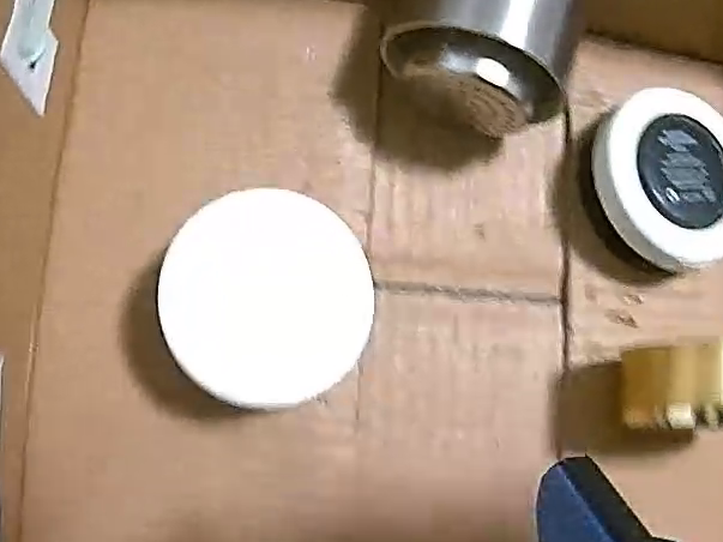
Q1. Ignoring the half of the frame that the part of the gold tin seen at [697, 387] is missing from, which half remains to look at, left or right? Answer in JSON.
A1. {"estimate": "right"}

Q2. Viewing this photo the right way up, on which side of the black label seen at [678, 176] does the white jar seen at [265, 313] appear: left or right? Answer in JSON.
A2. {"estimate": "left"}

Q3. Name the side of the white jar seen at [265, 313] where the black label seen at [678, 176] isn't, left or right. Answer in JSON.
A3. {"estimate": "left"}

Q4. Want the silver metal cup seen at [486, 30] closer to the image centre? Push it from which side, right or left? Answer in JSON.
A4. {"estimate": "right"}

